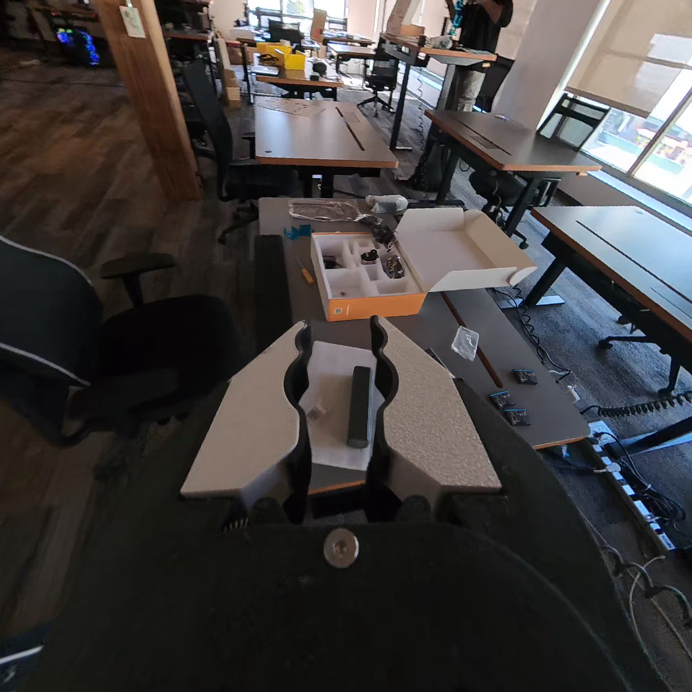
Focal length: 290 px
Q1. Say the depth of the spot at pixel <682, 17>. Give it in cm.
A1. 244.6

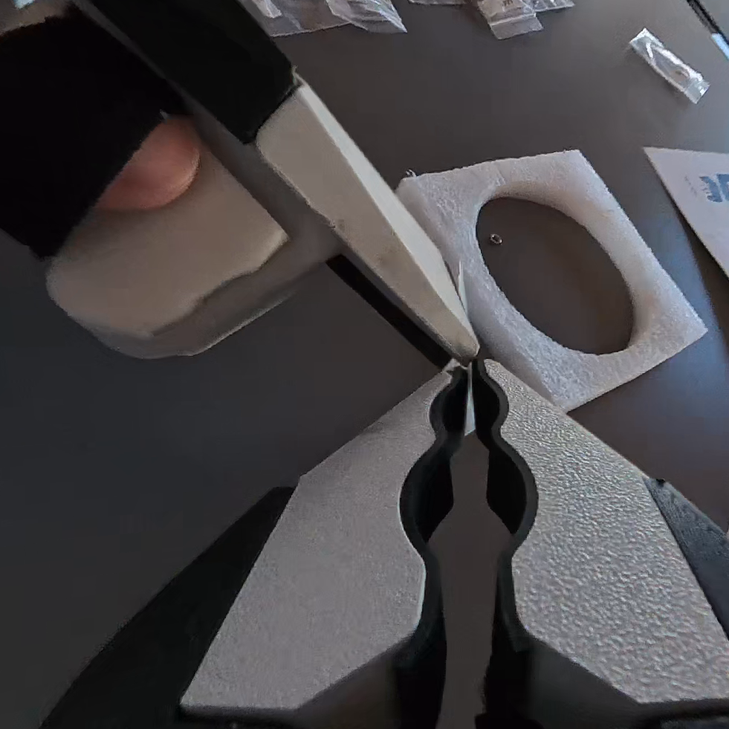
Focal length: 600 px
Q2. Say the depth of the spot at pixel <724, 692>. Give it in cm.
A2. 5.6

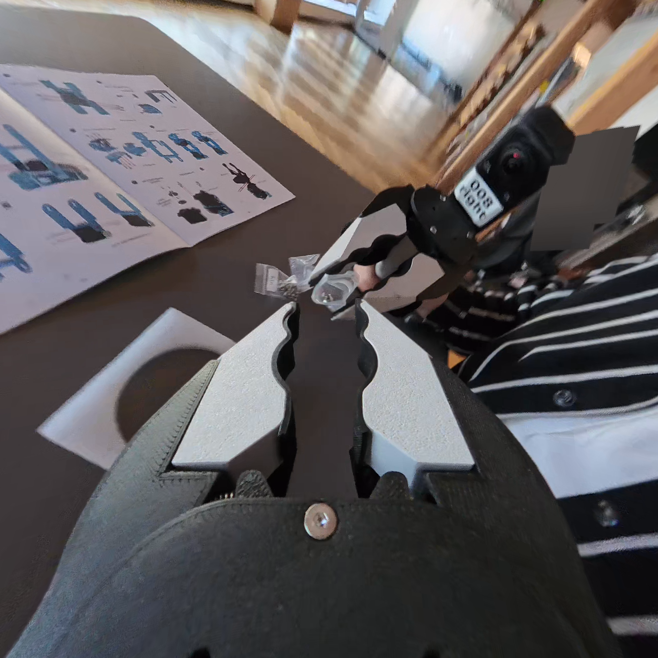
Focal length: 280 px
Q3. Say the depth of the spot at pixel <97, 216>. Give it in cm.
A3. 25.0

